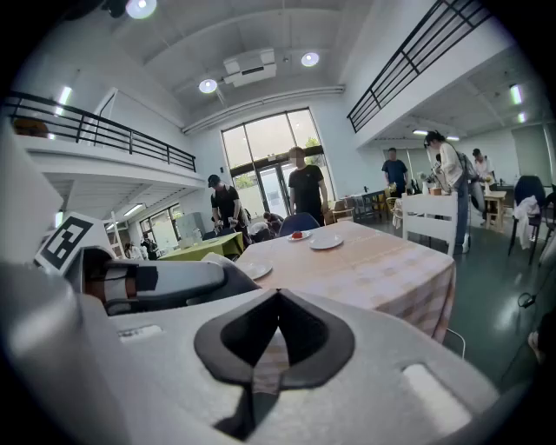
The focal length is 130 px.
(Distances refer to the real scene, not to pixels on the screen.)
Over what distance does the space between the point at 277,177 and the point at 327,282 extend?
14.542ft

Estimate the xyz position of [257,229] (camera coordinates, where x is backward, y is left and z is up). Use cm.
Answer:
(-309.8, 51.9, -16.3)

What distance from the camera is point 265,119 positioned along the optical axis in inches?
158.39

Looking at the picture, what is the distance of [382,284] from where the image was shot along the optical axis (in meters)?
0.219

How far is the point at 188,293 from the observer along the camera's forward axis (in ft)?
0.273

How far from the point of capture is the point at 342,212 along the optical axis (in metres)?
3.471

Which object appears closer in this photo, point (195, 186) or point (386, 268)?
point (386, 268)

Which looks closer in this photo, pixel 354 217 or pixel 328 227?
pixel 328 227

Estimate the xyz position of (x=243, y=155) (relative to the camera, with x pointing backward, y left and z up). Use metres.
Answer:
(-4.187, 1.239, 2.365)

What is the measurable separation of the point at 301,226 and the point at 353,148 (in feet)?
14.051

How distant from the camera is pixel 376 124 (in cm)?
261.9

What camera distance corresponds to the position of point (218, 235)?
2.031 m

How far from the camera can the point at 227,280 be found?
0.359 ft

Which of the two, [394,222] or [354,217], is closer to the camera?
[394,222]

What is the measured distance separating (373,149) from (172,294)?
5678 millimetres

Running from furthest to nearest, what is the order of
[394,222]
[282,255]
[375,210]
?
[375,210] → [394,222] → [282,255]

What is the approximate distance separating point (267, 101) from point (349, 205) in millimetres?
4362

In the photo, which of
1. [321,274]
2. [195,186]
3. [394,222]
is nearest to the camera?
[321,274]

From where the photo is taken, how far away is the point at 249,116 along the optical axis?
3767 mm

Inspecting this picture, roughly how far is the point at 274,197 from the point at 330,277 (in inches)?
168.86

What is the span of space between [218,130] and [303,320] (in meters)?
5.624

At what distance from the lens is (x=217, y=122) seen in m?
3.776

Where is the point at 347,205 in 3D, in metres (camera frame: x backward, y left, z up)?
(-3.638, -2.016, 0.522)
